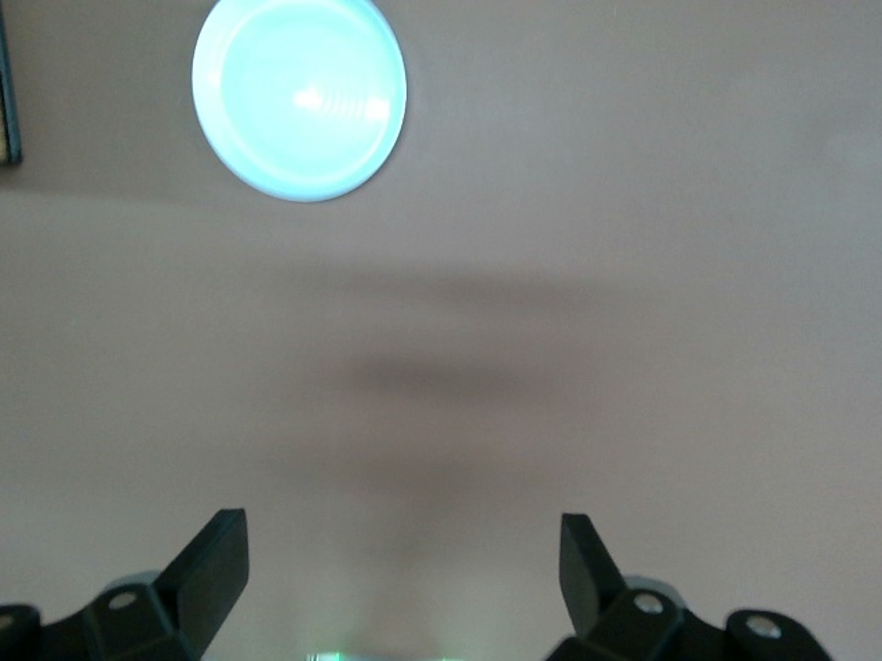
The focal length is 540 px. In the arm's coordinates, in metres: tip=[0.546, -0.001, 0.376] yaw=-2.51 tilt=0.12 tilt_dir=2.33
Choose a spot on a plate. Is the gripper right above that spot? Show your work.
Plate: at (301, 83)
Going straight down, the gripper lands at: (423, 302)
Offset right in the picture ≈ -0.105 m
Offset up in the picture ≈ 0.204 m
Picture right, in the arm's axes = (cos(yaw), sin(yaw)) = (cos(-2.51), sin(-2.51)) = (-0.807, -0.590)
Picture up, in the arm's axes = (-sin(yaw), cos(yaw)) = (0.590, -0.807)
Move = offset right · picture right + offset up · picture up = -0.105 · (-0.807, -0.590) + 0.204 · (0.590, -0.807) = (0.205, -0.103) m
New position = tip + move = (0.546, -0.001) + (0.205, -0.103) = (0.751, -0.104) m
Distance to move = √(0.205² + (-0.103)²) = 0.229 m
Lined up (within 0.02 m)? 0.229 ≥ 0.02, so no
